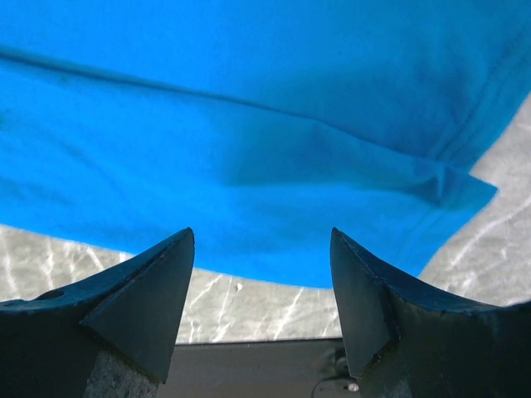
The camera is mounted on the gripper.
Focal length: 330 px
How far should the end effector advance along its axis to be level with the blue cloth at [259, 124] (centimetres)? Tell me briefly. 5.0 cm or so.
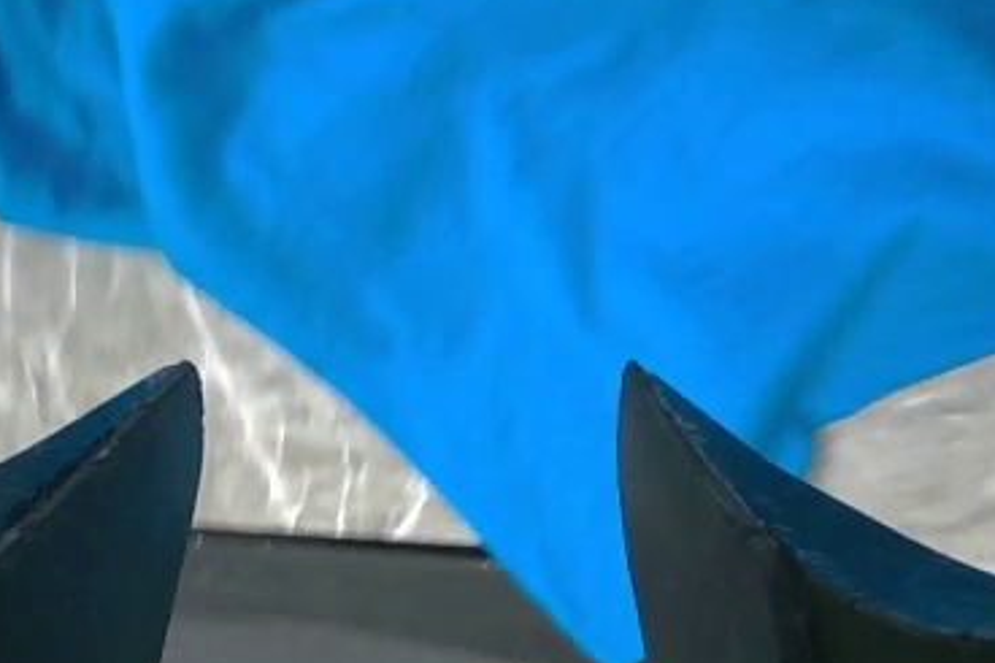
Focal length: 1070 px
How far should the end effector advance along its axis to be level with the blue cloth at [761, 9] (centimetres)? Tell me briefly. 11.4 cm or so.
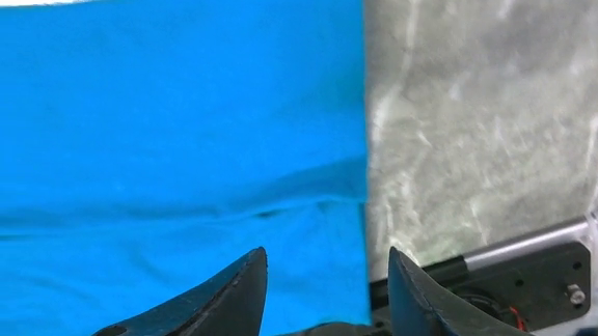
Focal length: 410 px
How far should the end effector advance along its axis to be level with the blue cloth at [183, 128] (centimetres)? Tell me briefly. 8.8 cm or so.
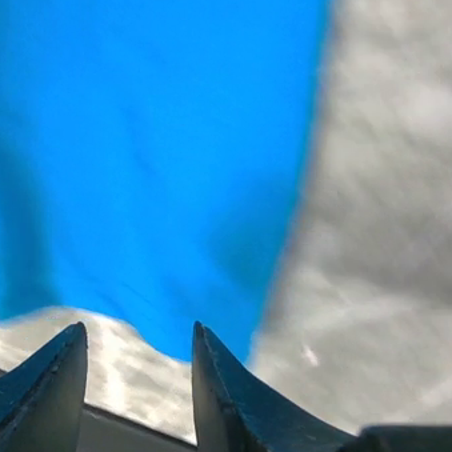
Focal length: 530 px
How far should the end effector advance along its axis to be level with the blue cloth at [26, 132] (centimetres)? Tell me briefly. 8.0 cm or so.
